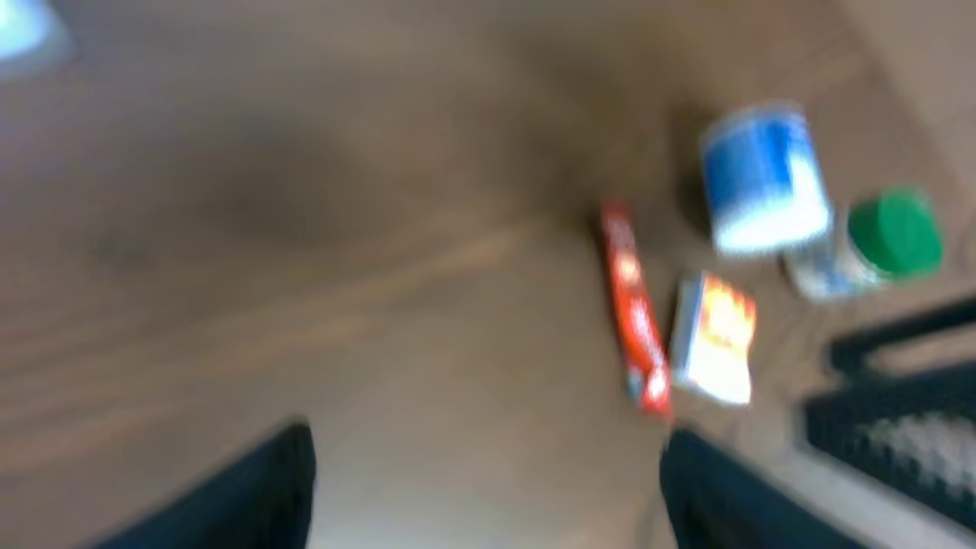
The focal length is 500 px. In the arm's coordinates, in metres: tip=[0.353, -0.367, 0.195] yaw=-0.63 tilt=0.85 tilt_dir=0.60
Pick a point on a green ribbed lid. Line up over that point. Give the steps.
Green ribbed lid: at (892, 227)
Where the gripper would land: (361, 444)
Offset right in the picture ~ 0.356 m
Offset up in the picture ~ 0.153 m
Picture right, in the arm's axes = (cos(yaw), sin(yaw)) = (cos(-0.63), sin(-0.63)) = (0.808, -0.589)
Picture up, in the arm's axes = (-sin(yaw), cos(yaw)) = (0.589, 0.808)
Move = offset right * picture right + offset up * picture up = 0.356 * (0.808, -0.589) + 0.153 * (0.589, 0.808) = (0.378, -0.086) m
New position = tip + move = (0.353, -0.367) + (0.378, -0.086) = (0.731, -0.453) m
Length of the move = sqrt(0.378**2 + (-0.086)**2) = 0.388 m
Lined up already (within 0.02 m)? 0.388 >= 0.02, so no
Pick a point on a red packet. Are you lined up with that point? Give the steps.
Red packet: at (648, 371)
Where the gripper would land: (361, 444)
Offset right in the picture ~ 0.182 m
Offset up in the picture ~ 0.049 m
Picture right, in the arm's axes = (cos(yaw), sin(yaw)) = (cos(-0.63), sin(-0.63)) = (0.808, -0.589)
Picture up, in the arm's axes = (-sin(yaw), cos(yaw)) = (0.589, 0.808)
Move = offset right * picture right + offset up * picture up = 0.182 * (0.808, -0.589) + 0.049 * (0.589, 0.808) = (0.176, -0.068) m
New position = tip + move = (0.353, -0.367) + (0.176, -0.068) = (0.529, -0.435) m
Length of the move = sqrt(0.176**2 + (-0.068)**2) = 0.189 m
Lined up (within 0.02 m)? 0.189 >= 0.02, so no
